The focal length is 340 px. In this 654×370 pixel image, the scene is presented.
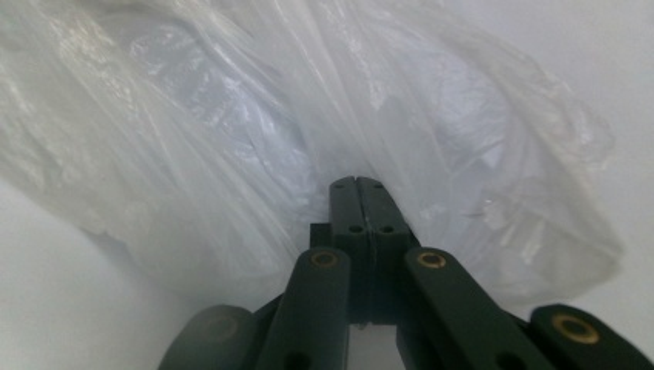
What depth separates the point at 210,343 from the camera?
0.171 ft

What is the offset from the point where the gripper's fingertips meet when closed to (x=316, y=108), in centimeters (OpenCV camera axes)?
(-1.2, -3.3, 0.3)

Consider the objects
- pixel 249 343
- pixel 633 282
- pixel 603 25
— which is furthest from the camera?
pixel 603 25

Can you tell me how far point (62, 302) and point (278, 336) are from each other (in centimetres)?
10.1

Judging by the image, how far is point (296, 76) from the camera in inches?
4.52

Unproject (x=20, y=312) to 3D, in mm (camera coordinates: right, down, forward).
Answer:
(-98, 41, 107)

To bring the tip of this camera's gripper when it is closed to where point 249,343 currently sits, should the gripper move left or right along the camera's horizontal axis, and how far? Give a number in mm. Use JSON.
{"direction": "left", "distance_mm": 21}

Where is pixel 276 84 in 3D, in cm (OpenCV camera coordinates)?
(-1.7, -3.5, 11.5)

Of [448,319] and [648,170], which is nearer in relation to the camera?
[448,319]

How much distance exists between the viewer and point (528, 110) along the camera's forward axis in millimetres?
119

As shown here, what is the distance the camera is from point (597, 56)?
140mm

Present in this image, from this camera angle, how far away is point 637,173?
132 millimetres

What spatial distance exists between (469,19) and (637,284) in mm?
110

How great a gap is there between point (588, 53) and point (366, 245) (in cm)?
13.7

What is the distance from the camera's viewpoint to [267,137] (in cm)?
11.6

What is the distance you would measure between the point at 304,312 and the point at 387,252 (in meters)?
0.028

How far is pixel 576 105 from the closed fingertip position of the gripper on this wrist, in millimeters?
90

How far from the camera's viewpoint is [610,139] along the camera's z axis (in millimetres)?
123

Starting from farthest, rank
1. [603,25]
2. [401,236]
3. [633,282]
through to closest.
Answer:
1. [603,25]
2. [633,282]
3. [401,236]

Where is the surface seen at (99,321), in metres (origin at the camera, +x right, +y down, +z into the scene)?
(-0.077, 0.046, 0.112)

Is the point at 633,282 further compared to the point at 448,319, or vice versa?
the point at 633,282

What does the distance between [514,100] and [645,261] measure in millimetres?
81

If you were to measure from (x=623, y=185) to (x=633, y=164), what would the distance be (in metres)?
0.021

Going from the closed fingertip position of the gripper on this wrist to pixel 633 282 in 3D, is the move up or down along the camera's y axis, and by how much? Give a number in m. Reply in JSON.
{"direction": "down", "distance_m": 0.027}

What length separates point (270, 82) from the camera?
0.115 metres

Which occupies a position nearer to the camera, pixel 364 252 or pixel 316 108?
pixel 364 252

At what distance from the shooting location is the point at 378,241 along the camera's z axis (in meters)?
0.077
